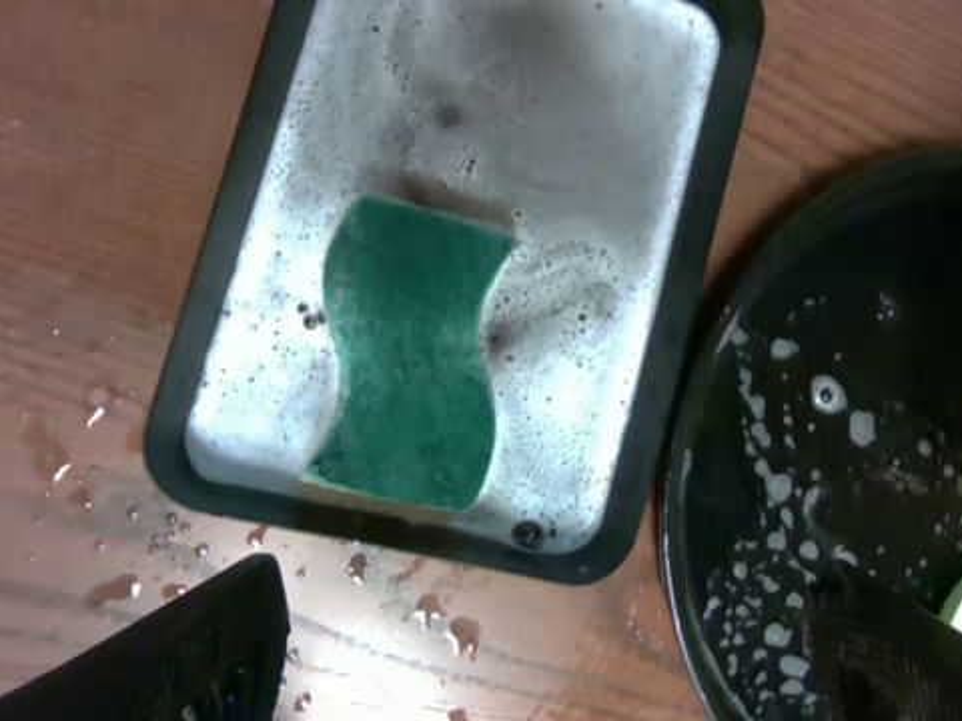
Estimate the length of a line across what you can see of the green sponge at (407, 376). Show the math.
Actual span ≈ 11.8 cm
Opposite edges: (395, 500), (424, 209)
Span in pixels = √((424 − 395)² + (500 − 209)²) = 292 px
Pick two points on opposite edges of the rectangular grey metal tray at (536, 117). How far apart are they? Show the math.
Actual span ≈ 20.1 cm
Opposite edges: (219, 192), (692, 308)
Span in pixels = √((692 − 219)² + (308 − 192)²) = 487 px
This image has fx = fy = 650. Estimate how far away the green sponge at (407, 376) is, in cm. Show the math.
Depth = focal length × actual span ÷ span in pixels = 650 × 11.8 ÷ 292 = 26.3 cm
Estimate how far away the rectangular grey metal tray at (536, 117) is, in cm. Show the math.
Depth = focal length × actual span ÷ span in pixels = 650 × 20.1 ÷ 487 = 26.8 cm
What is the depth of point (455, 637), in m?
0.288
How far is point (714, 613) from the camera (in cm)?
30.7
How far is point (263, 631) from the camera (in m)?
0.089
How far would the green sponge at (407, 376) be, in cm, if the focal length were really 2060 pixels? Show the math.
Depth = focal length × actual span ÷ span in pixels = 2060 × 11.8 ÷ 292 = 83.2 cm
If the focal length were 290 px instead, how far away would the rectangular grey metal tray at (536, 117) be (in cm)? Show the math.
Depth = focal length × actual span ÷ span in pixels = 290 × 20.1 ÷ 487 = 12.0 cm
